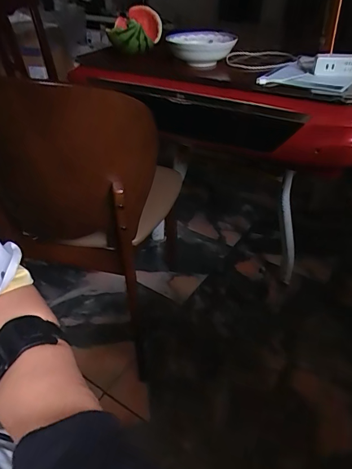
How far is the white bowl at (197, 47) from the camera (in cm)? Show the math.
Endpoints: (165, 39), (238, 39)
Real size ≈ 20.7 cm
Size in the image = 238 - 165 = 73 px
Focal length ≈ 370 px
Depth = focal length · real size / size in the image = 370 · 20.7 / 73 = 104.9 cm
